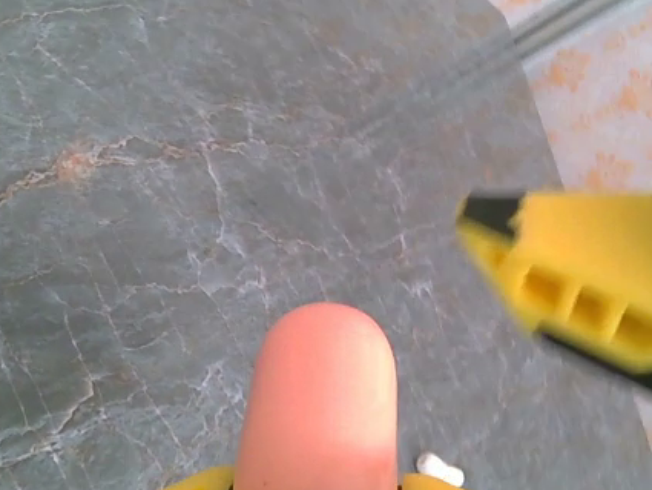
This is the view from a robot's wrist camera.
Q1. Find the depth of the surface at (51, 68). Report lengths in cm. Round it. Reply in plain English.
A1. The distance from the camera to the surface at (51, 68) comes out to 21 centimetres.

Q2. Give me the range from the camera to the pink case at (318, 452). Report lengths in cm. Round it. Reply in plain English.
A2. The distance between the lens and the pink case at (318, 452) is 7 centimetres.

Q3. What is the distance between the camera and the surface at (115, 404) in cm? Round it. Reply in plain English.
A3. Measured from the camera, the surface at (115, 404) is 18 centimetres away.

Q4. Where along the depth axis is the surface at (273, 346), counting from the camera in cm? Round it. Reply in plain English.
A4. The scene depth at the surface at (273, 346) is 8 centimetres.

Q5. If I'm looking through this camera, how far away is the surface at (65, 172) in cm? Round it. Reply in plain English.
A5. Looking through the camera, the surface at (65, 172) is about 20 centimetres away.

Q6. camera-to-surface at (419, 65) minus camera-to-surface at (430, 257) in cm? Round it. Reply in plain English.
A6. The camera's distance to the surface at (419, 65) is greater than its distance to the surface at (430, 257) by 10 centimetres.

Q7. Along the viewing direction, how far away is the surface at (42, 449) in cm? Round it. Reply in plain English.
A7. Measured from the camera, the surface at (42, 449) is 16 centimetres away.

